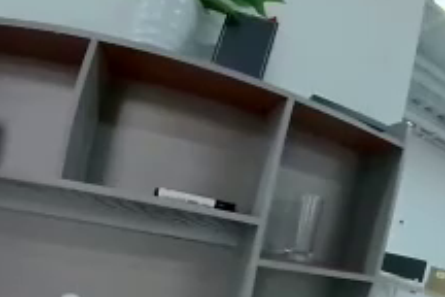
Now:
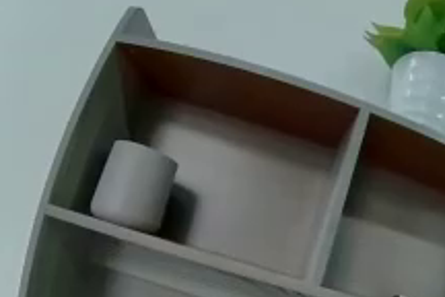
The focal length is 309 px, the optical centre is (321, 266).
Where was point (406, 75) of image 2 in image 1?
[143, 3]
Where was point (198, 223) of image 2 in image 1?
[2, 147]
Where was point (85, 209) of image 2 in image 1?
out of view
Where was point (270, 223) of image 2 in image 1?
[55, 140]
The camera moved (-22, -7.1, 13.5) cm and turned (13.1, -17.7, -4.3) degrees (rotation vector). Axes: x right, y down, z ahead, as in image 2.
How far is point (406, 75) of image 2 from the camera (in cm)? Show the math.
Match in image 1: (143, 3)
Lens distortion: too large to triangulate
Depth ≈ 34.4 cm
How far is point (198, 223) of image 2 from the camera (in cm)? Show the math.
Match in image 1: (2, 147)
Lens distortion: too large to triangulate
Depth ≈ 42.8 cm
